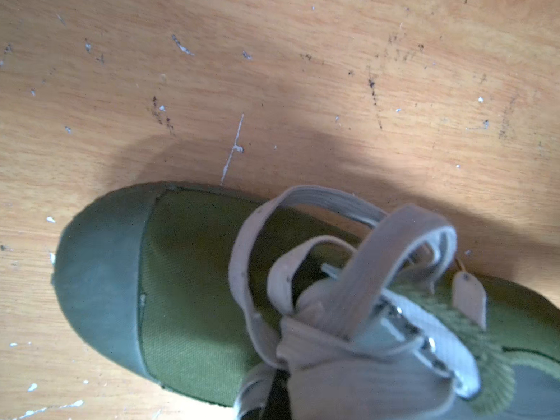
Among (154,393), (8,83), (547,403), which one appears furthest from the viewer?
(154,393)

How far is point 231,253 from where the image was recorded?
0.110m

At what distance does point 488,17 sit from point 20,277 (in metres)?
0.292

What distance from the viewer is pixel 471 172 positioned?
0.469ft

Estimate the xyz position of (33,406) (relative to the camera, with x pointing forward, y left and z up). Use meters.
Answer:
(0.145, 0.139, -0.105)

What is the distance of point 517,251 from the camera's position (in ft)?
0.496

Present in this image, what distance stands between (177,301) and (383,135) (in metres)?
0.134

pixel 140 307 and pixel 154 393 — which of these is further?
pixel 154 393

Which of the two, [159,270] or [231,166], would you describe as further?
[231,166]

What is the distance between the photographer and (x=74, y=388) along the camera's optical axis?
145 millimetres

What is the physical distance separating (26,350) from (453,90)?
278mm

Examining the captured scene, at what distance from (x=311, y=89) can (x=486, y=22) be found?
11.0 centimetres

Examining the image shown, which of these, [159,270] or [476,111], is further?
[476,111]

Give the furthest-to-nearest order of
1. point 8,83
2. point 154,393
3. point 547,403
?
point 154,393 → point 8,83 → point 547,403

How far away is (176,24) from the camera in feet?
0.413

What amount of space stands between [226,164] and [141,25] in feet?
0.242

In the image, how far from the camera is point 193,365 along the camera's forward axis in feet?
0.363

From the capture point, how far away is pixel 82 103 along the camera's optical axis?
5.03 inches

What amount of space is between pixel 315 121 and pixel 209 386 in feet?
0.441

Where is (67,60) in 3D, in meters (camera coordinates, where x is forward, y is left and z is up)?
(0.125, 0.103, 0.068)

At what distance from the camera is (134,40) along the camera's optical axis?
126mm

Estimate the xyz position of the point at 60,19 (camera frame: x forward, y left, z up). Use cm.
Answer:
(12.3, 10.4, 8.5)

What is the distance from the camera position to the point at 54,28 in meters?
0.123
